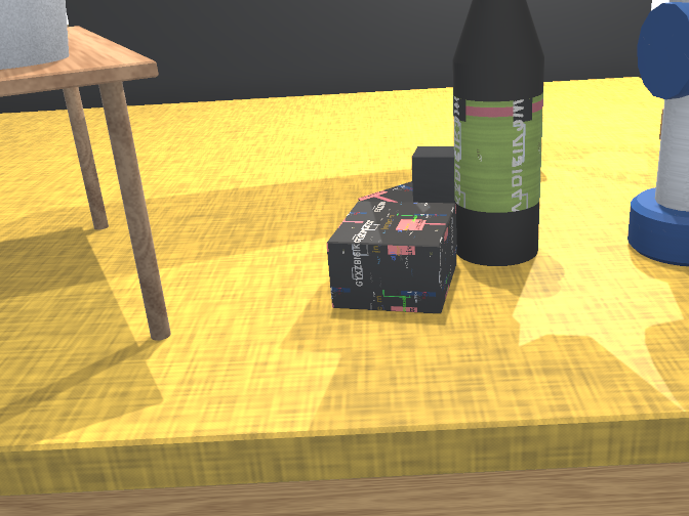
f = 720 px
Need depth of the box at (394,257) from the camera. I need it in m.

0.436

Guess how far point (610,133) is from the lens. I need it in m.

0.809

farther from camera: point (431,227) than point (669,439)? True or false?

True

